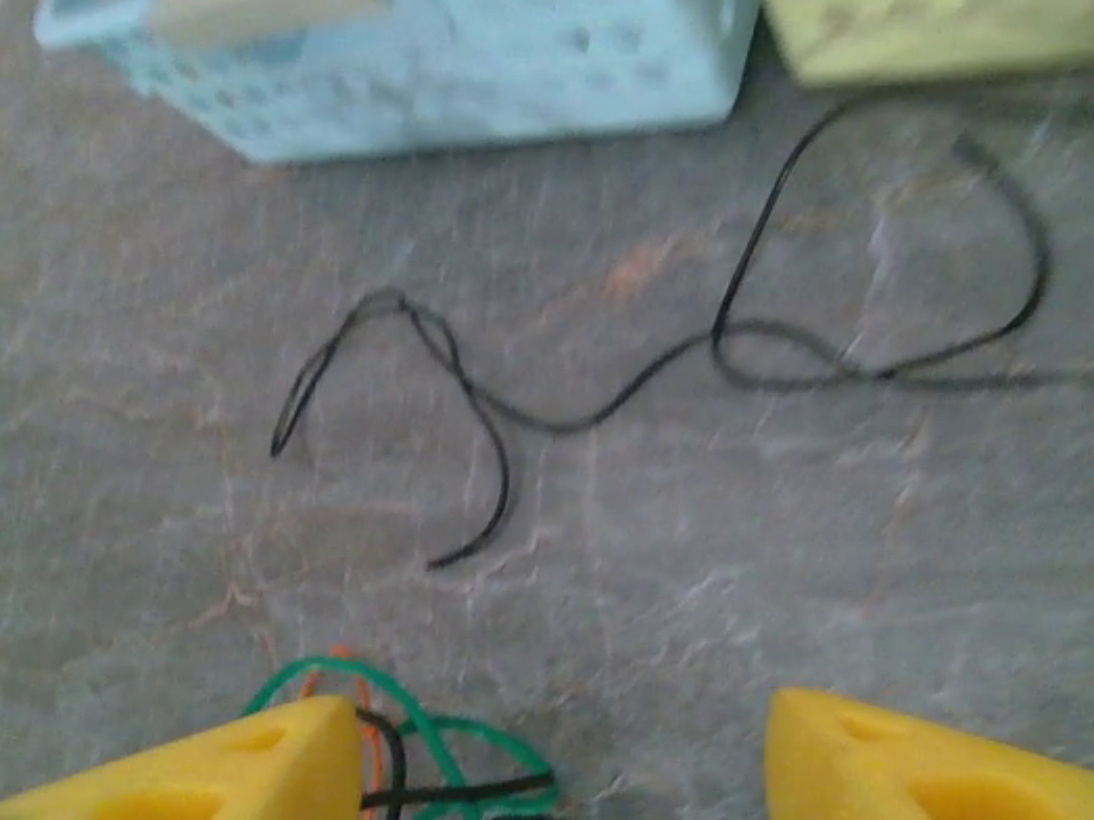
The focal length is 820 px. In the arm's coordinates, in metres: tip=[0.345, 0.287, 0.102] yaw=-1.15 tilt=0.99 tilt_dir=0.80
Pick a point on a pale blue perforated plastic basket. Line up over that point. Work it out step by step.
Pale blue perforated plastic basket: pixel (456, 36)
Where the gripper would land: (765, 755)
Offset right in the image ~ -0.042 m
Offset up in the image ~ 0.162 m
Image right, in the arm's axes = (cos(yaw), sin(yaw)) = (cos(-1.15), sin(-1.15)) = (0.408, -0.913)
Image up, in the arm's axes = (-sin(yaw), cos(yaw)) = (0.913, 0.408)
Move = offset right * image right + offset up * image up = -0.042 * (0.408, -0.913) + 0.162 * (0.913, 0.408) = (0.131, 0.104) m
Goal = tip + move = (0.345, 0.287) + (0.131, 0.104) = (0.476, 0.391) m
Distance to move = sqrt(0.131**2 + 0.104**2) = 0.167 m
Lined up before the move (within 0.02 m)? 0.167 >= 0.02, so no
